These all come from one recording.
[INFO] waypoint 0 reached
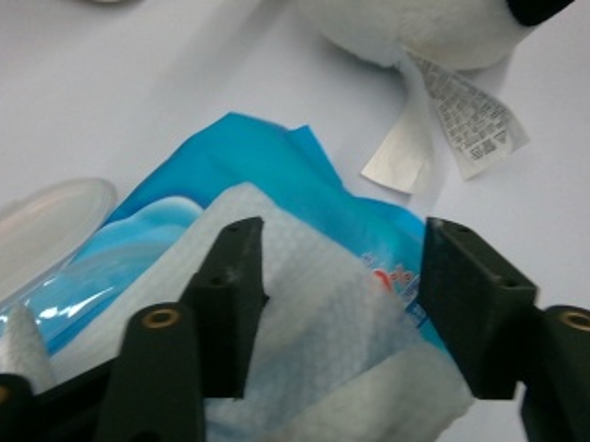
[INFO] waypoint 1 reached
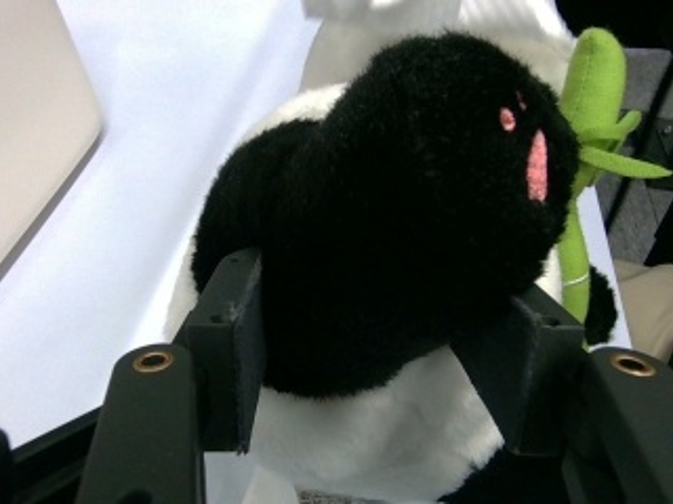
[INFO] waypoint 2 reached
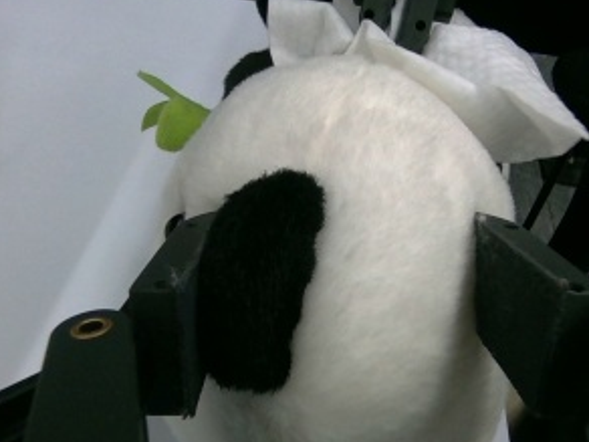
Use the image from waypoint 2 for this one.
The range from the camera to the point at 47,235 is 25.7 centimetres.
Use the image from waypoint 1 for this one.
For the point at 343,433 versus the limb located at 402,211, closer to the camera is the limb located at 402,211.
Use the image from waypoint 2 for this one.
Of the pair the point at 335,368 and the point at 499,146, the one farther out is the point at 499,146.
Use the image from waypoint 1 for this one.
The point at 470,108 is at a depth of 6.8 centimetres.
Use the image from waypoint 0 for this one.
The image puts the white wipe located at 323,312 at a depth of 9.5 centimetres.
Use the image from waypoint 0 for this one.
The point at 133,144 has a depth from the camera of 22.1 centimetres.
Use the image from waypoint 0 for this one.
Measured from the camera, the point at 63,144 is 22.3 centimetres away.
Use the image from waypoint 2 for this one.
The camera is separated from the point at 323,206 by 8.7 centimetres.
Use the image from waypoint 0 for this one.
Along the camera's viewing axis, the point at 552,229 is 18.5 centimetres out.
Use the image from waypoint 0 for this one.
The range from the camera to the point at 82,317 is 10.8 centimetres.
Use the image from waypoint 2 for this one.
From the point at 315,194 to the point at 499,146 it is 5.6 centimetres.
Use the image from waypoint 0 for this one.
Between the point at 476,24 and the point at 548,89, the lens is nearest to the point at 476,24.
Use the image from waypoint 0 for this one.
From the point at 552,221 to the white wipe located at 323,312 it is 15.0 centimetres.
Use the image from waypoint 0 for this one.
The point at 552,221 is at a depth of 18.7 centimetres.
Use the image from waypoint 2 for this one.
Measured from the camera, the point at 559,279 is 6.5 centimetres away.
